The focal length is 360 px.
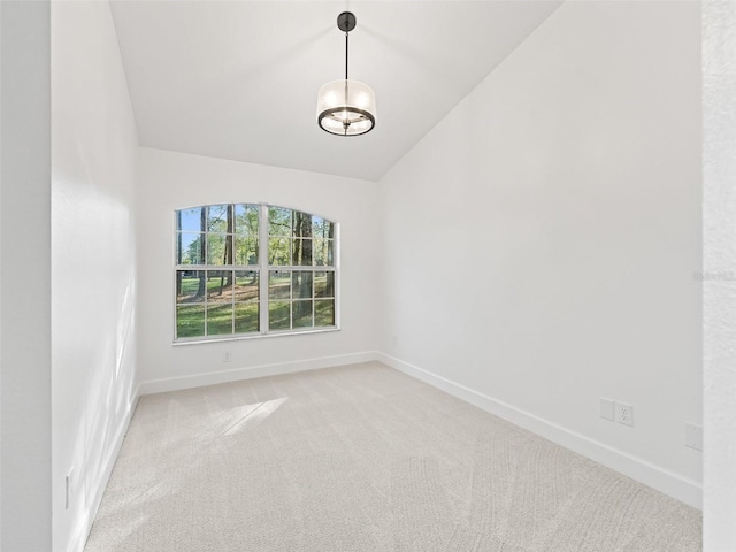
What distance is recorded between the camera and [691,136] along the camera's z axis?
189 cm

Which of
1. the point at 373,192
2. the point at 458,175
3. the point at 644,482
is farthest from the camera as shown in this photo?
the point at 373,192

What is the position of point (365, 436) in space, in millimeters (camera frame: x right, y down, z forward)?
(-21, 1178, 2637)

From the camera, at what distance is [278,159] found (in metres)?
4.04

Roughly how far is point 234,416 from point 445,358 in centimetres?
202

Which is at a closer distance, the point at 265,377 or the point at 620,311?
the point at 620,311

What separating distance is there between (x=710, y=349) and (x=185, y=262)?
419 centimetres

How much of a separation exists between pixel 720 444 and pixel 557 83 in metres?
2.85

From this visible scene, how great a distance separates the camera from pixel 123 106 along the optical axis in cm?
271

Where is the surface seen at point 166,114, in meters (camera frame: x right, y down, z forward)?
(-1.77, -1.42, 3.16)

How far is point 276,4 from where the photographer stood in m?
2.38

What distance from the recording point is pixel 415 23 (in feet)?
8.53

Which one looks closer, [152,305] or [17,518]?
[17,518]

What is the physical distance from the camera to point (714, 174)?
333 millimetres

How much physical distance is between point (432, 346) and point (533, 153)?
2.06 m

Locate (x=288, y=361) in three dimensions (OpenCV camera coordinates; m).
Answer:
(-0.95, 1.02, 4.27)

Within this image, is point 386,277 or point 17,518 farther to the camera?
point 386,277

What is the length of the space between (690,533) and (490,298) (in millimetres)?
1796

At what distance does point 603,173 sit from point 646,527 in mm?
1947

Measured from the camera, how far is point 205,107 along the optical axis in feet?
10.4

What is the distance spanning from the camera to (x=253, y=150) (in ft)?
12.5

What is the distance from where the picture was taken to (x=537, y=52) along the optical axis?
2.68 meters

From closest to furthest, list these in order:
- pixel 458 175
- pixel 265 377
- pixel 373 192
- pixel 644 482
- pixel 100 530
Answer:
1. pixel 100 530
2. pixel 644 482
3. pixel 458 175
4. pixel 265 377
5. pixel 373 192
